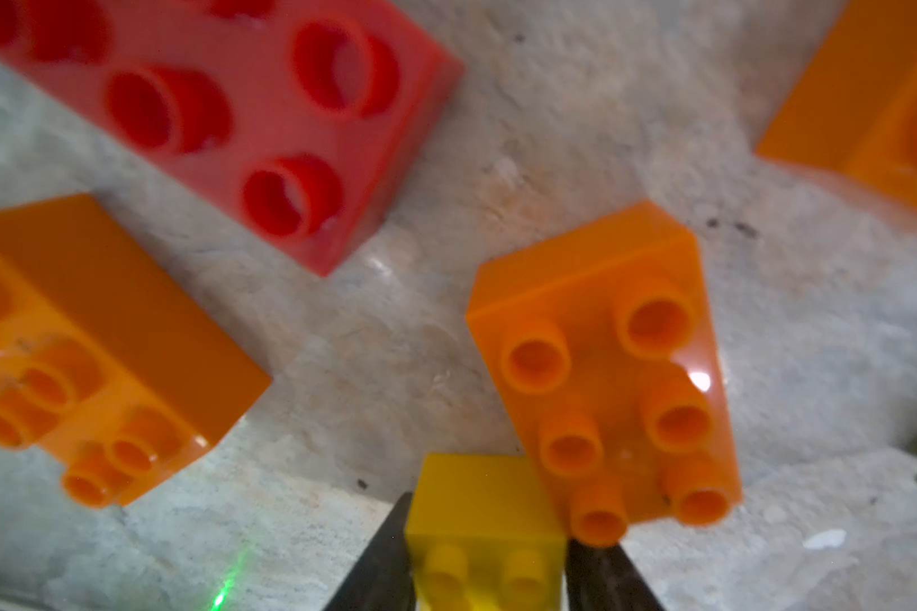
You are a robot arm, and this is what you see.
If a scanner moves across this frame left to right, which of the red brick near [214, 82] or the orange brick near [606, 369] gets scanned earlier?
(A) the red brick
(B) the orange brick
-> A
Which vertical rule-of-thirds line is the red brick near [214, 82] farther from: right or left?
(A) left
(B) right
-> B
